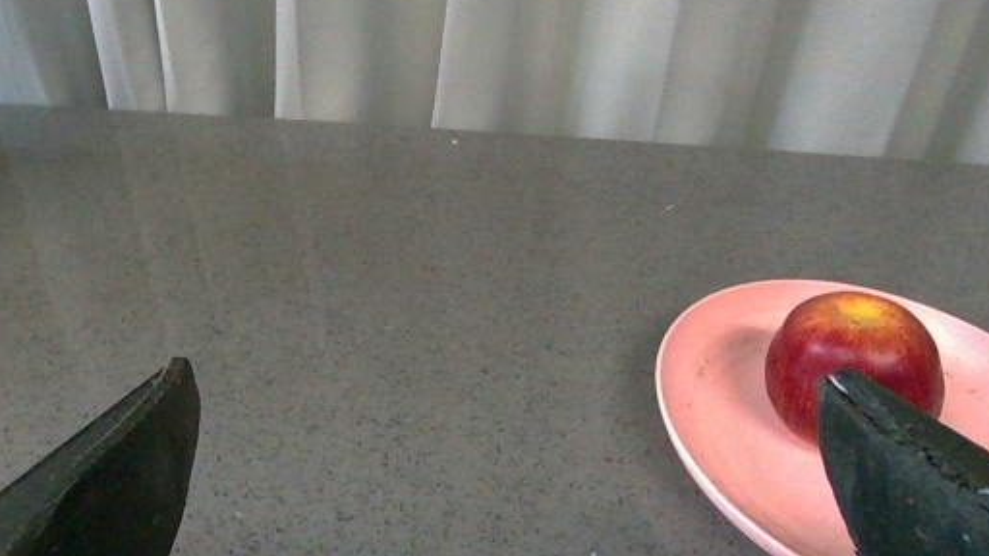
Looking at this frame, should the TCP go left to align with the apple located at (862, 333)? nope
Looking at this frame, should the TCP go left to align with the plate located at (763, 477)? nope
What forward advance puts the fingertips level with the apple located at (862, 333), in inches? approximately 8.5in
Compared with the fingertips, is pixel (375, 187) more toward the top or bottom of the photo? top
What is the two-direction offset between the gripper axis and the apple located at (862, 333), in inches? right 7.9in / down 6.2in
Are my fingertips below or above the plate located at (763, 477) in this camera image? above
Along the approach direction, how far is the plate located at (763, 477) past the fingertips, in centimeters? approximately 19.0cm
